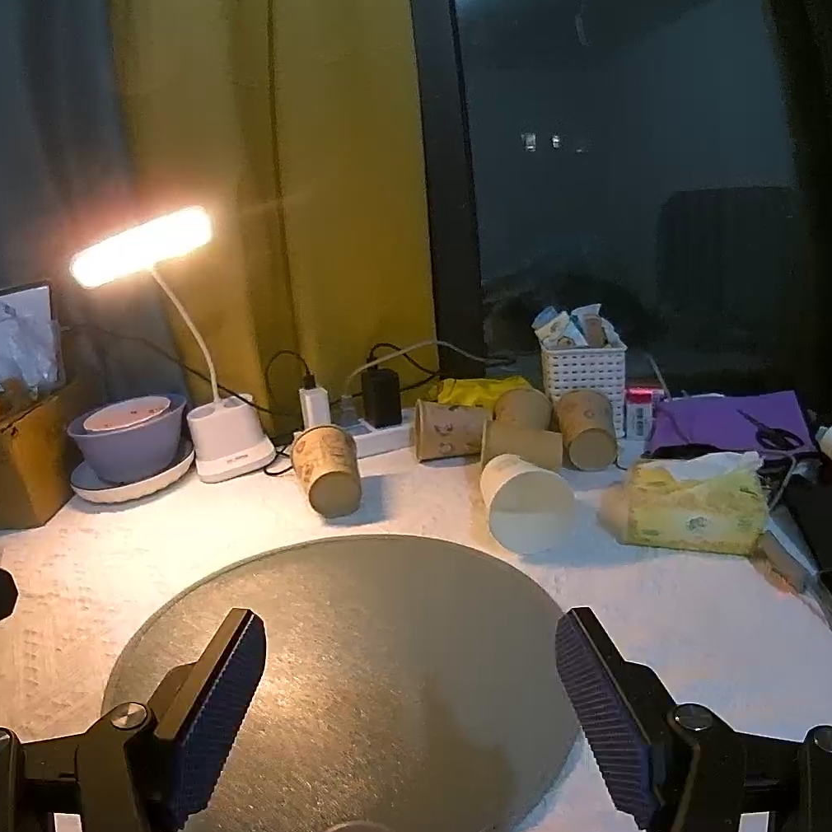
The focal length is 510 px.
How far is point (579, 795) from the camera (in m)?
0.202
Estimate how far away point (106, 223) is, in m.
0.507
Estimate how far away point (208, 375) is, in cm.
61.0
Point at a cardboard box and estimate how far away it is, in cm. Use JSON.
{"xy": [2, 474], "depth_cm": 44.8}
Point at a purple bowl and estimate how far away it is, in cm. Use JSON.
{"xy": [126, 455], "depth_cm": 53.3}
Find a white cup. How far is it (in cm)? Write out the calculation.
Location: (529, 500)
Endpoints: (487, 510), (572, 491)
Span in pixels = √((572 - 487)² + (510 - 491)²) = 87 px
True span ≈ 7.0 cm
Depth = focal length × true span / span in pixels = 510 × 7.0 / 87 = 41.0 cm
